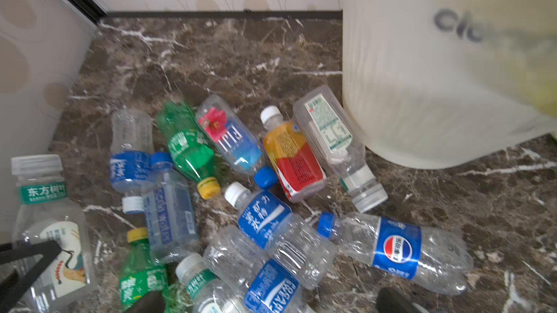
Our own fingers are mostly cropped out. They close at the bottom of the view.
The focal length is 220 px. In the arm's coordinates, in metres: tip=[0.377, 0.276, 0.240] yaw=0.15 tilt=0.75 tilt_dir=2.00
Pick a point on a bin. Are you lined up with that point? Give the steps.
Bin: at (436, 79)
Going straight down, the gripper lands at: (305, 258)
Error right in the image ~ 0.099 m
Error up in the image ~ 0.115 m
Image right, in the arm's axes = (cos(yaw), sin(yaw)) = (cos(0.15), sin(0.15)) = (0.989, 0.149)
Image up, in the arm's axes = (-sin(yaw), cos(yaw)) = (-0.149, 0.989)
Move = error right * image right + error up * image up = 0.099 * (0.989, 0.149) + 0.115 * (-0.149, 0.989) = (0.081, 0.128) m
Goal = tip + move = (0.377, 0.276) + (0.081, 0.128) = (0.458, 0.404) m
Distance to move = sqrt(0.081**2 + 0.128**2) = 0.151 m
Lined up (within 0.02 m)? 0.151 >= 0.02, so no
